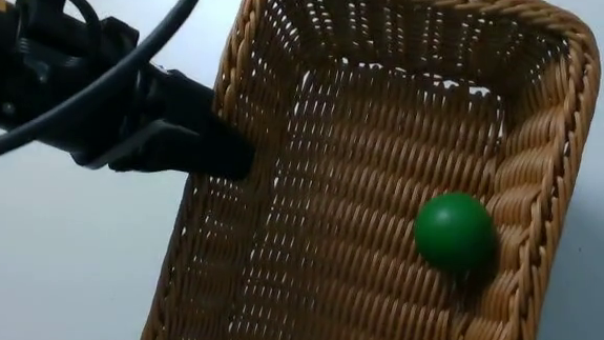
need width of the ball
Around 4.6 cm, I'd say.
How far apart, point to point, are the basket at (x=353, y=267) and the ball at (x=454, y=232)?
Looks like 7.8 cm.
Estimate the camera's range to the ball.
That's 36.9 cm.
